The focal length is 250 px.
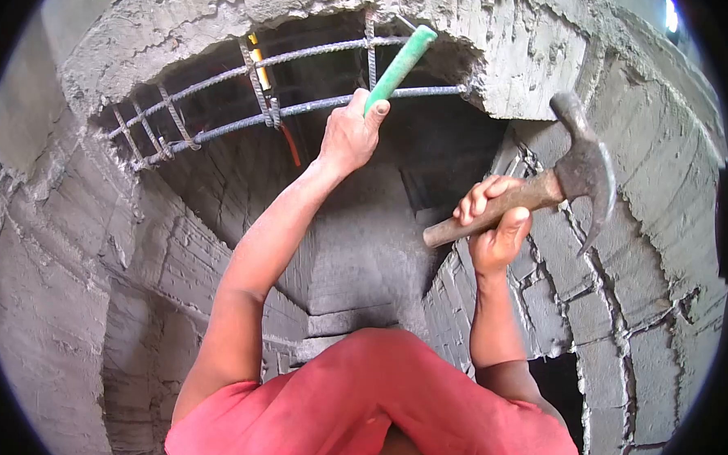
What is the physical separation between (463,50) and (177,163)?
2.736ft

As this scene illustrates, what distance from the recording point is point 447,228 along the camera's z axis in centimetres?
34.2

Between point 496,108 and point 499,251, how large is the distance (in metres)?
0.340

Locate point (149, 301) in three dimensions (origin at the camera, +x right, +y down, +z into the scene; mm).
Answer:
(-534, 190, 431)

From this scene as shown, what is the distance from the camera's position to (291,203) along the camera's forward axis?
1.118 ft

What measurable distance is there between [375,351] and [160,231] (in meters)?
0.574

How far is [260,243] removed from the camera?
0.328 meters

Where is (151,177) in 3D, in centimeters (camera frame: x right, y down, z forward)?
(-52.3, -12.0, 43.8)

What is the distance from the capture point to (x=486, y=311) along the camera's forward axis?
31.7 cm

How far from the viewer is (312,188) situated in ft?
1.128

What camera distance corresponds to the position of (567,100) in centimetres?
12.3

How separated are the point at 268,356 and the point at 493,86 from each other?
4.493 ft

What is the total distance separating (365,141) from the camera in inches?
13.18

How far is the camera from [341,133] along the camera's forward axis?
13.01 inches

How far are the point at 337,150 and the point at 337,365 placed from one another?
296 mm

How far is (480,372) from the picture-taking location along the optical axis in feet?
1.198

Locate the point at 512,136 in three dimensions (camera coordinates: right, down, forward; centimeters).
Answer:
(50.6, -30.5, 69.6)
